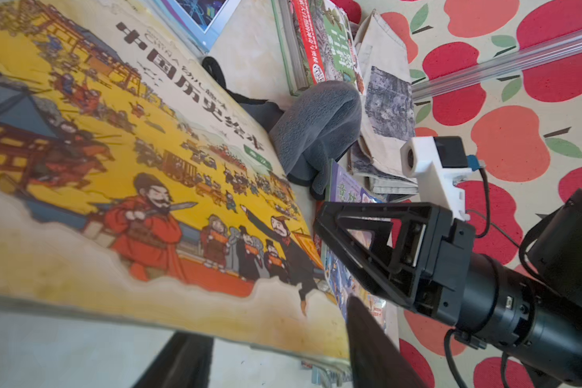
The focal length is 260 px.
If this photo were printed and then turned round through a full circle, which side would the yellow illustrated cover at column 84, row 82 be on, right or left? Left
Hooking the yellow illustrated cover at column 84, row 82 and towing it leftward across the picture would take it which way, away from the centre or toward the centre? Away from the centre
